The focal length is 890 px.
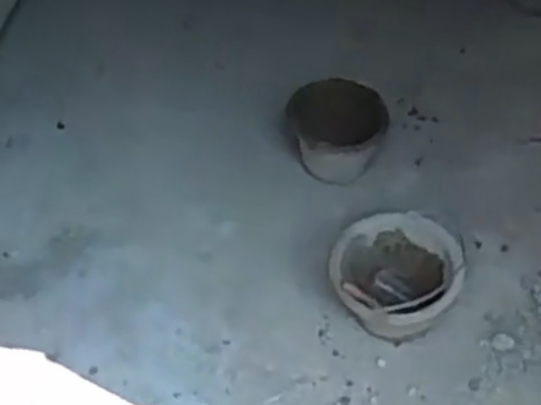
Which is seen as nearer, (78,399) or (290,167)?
(78,399)

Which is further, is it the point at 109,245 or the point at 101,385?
the point at 109,245

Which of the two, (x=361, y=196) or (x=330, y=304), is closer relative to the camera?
(x=330, y=304)

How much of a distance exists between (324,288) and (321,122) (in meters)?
0.383

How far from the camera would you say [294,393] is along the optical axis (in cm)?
184.1

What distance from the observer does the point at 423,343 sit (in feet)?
6.027

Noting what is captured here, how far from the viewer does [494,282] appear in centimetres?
198.3

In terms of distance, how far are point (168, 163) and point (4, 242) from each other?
45.1cm

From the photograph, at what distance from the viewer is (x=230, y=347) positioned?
1944mm

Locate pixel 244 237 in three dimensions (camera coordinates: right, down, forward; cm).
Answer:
(-6.3, 8.5, 220.2)

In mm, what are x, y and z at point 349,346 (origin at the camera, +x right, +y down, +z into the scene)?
(168, 303, 1897)

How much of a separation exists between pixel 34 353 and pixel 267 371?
0.516m

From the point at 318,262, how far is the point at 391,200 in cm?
26.2

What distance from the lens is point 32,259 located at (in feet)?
7.208

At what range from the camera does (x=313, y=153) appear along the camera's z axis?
2.124 metres

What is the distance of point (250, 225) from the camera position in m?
2.208

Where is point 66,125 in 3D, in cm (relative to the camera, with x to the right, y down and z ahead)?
(-57.0, -21.5, 248.8)

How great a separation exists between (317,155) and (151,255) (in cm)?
47.1

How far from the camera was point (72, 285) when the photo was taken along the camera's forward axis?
213.5 cm

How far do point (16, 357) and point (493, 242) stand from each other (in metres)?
1.092

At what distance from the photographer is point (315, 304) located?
1.989m
